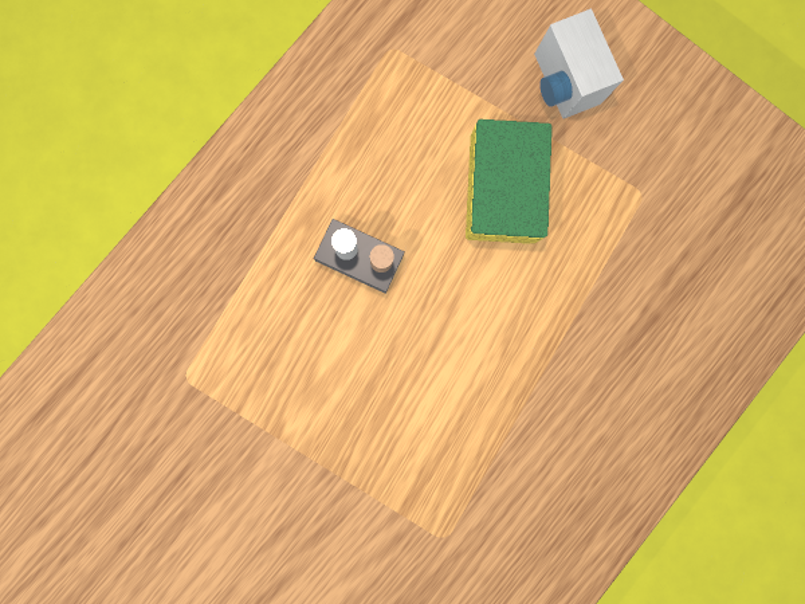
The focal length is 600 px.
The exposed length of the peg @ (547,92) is 1.7 cm.
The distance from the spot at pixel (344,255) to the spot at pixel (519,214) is 15.2 cm.
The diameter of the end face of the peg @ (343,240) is 2.0 cm.
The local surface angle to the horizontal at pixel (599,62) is 0°.
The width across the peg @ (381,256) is 2.0 cm.
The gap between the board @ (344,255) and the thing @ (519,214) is 5.8 cm.
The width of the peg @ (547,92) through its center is 2.6 cm.
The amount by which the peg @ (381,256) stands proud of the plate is 3.2 cm.
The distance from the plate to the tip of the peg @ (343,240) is 4.3 cm.
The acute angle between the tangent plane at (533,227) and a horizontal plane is 0°.
